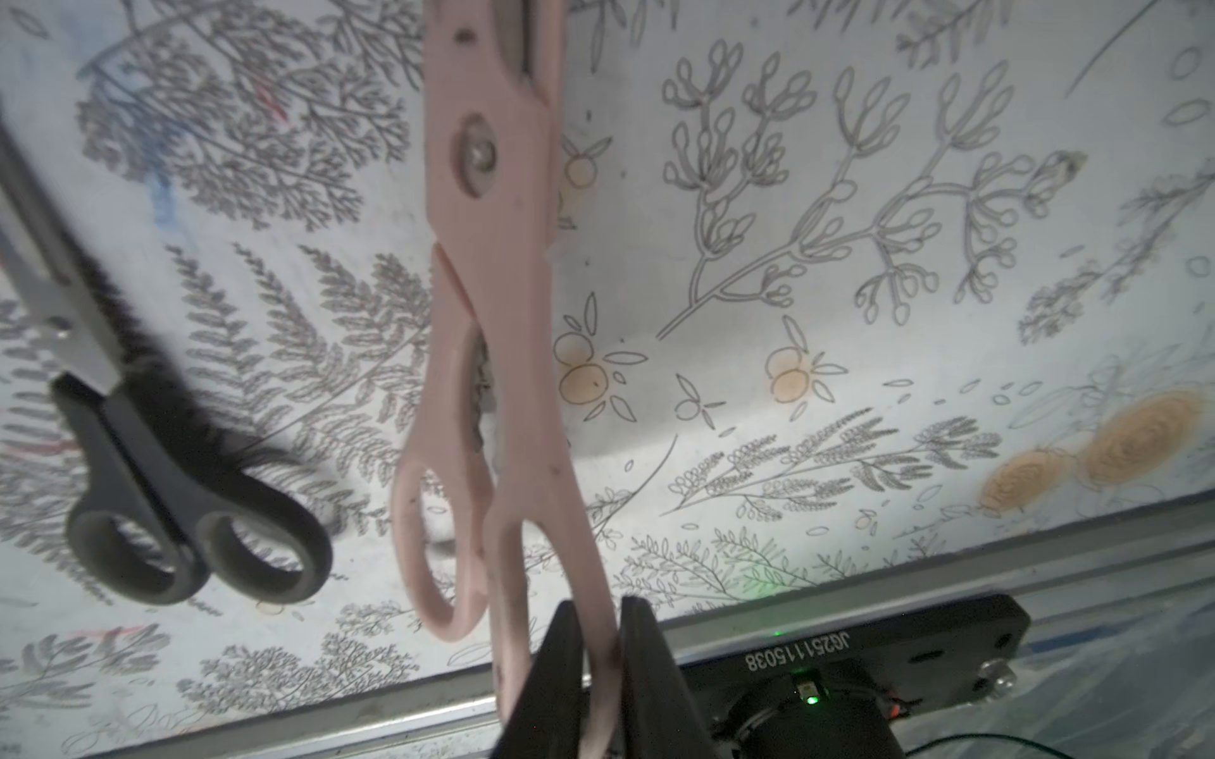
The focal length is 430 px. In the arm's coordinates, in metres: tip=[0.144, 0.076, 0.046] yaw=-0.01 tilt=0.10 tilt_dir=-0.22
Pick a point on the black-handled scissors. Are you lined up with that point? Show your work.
Black-handled scissors: at (162, 483)
Going straight down, the gripper lands at: (591, 491)
Gap right in the image ≈ -0.101 m
Gap up in the image ≈ 0.022 m
Image right, in the arm's axes = (cos(yaw), sin(yaw)) = (cos(-0.01), sin(-0.01)) = (1.000, -0.010)
Image up, in the arm's axes = (-sin(yaw), cos(yaw)) = (0.010, 1.000)
Move = gap right * image right + gap up * image up = -0.101 * (1.000, -0.010) + 0.022 * (0.010, 1.000) = (-0.101, 0.023) m
Goal = tip + move = (0.144, 0.076) + (-0.101, 0.023) = (0.043, 0.099) m
Length of the move = sqrt((-0.101)^2 + 0.023^2) = 0.104 m
Lined up (within 0.02 m)? 0.104 >= 0.02, so no
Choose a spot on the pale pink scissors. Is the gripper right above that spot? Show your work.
Pale pink scissors: at (495, 49)
Going straight down, the gripper lands at: (591, 491)
Gap right in the image ≈ -0.016 m
Gap up in the image ≈ 0.102 m
Image right, in the arm's axes = (cos(yaw), sin(yaw)) = (cos(-0.01), sin(-0.01)) = (1.000, -0.010)
Image up, in the arm's axes = (-sin(yaw), cos(yaw)) = (0.010, 1.000)
Move = gap right * image right + gap up * image up = -0.016 * (1.000, -0.010) + 0.102 * (0.010, 1.000) = (-0.015, 0.102) m
Goal = tip + move = (0.144, 0.076) + (-0.015, 0.102) = (0.129, 0.178) m
Length of the move = sqrt((-0.015)^2 + 0.102^2) = 0.103 m
Lined up (within 0.02 m)? 0.103 >= 0.02, so no
